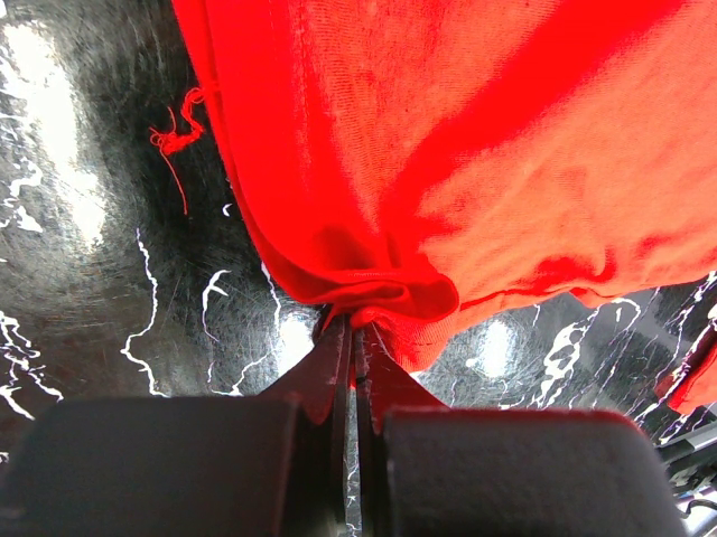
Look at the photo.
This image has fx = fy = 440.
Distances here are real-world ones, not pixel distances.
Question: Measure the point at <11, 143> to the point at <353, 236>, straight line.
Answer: Approx. 87 millimeters.

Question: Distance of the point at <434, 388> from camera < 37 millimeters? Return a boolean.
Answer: False

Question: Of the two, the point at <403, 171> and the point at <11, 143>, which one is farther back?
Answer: The point at <403, 171>.

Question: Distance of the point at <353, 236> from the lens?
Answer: Approx. 137 millimeters.

